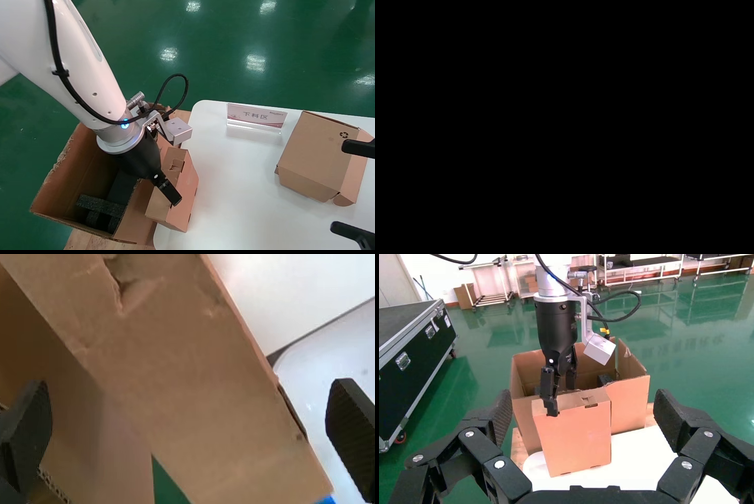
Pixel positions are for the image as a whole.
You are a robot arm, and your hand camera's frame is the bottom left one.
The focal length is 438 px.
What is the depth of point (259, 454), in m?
0.155
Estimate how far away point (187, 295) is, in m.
0.126
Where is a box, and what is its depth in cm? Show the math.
Pixel: (149, 274)
Edge pixels: (83, 366), (211, 265)
Apparent size = √((211 − 83)² + (366 − 265)²) = 163 px
Real size ≈ 4.8 cm
Depth = focal length × real size / apparent size = 438 × 4.8 / 163 = 12.9 cm
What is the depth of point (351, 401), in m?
0.139
